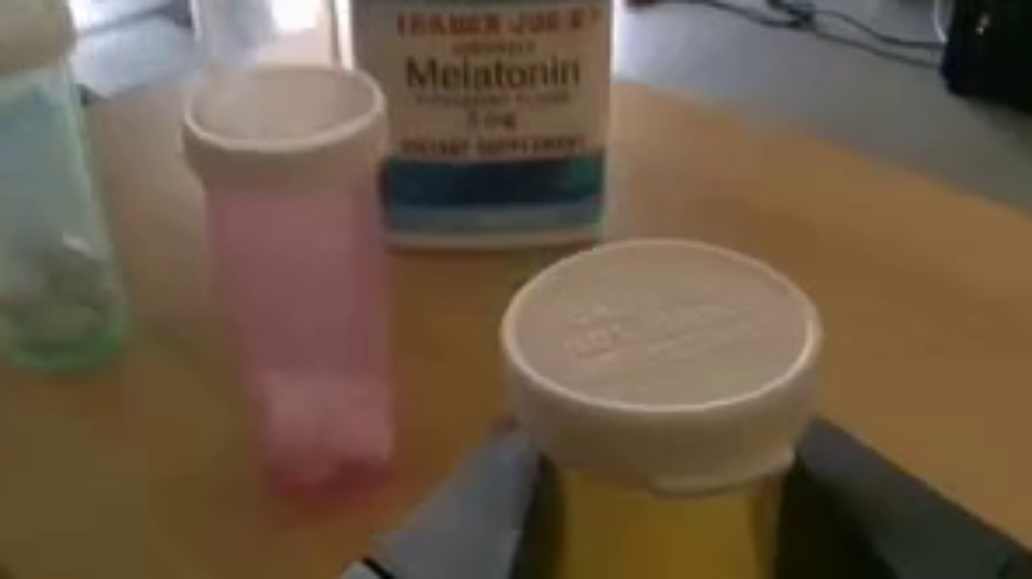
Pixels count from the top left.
Estimate the real-world distance between the yellow bottle at (664, 333) and the pink bottle at (284, 137). Answer: 6.7 centimeters
Is the pink bottle at (284, 137) small enough across to fit a 5.5 centimeters opening? Answer: yes
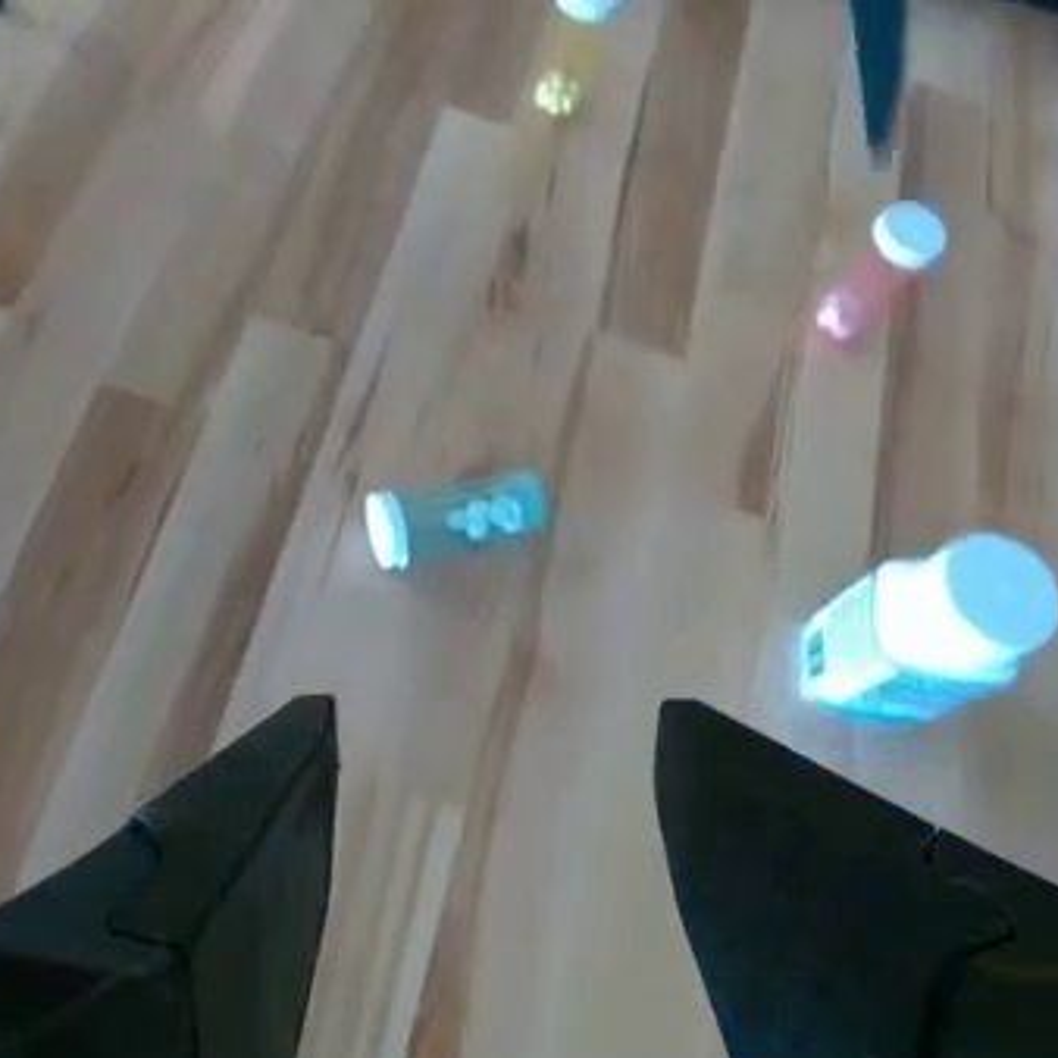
Estimate the real-world distance between the white-capped bottle at (921, 640) and the small round bottle cap at (386, 518). Answer: 18.1 centimeters
